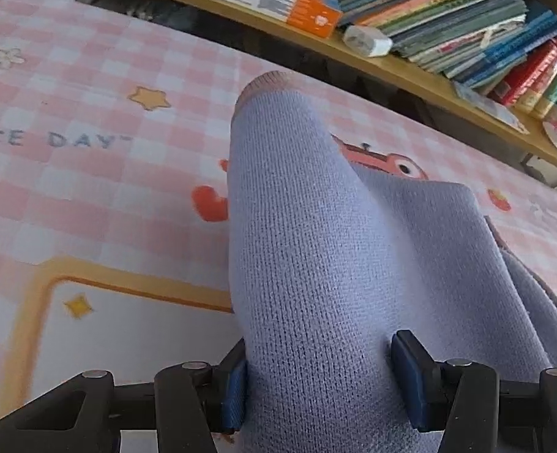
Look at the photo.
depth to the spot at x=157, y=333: 230 mm
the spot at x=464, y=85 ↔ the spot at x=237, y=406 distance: 642 mm
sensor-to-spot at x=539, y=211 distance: 541 mm
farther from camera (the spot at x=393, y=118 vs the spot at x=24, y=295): the spot at x=393, y=118
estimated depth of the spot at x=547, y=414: 69 mm
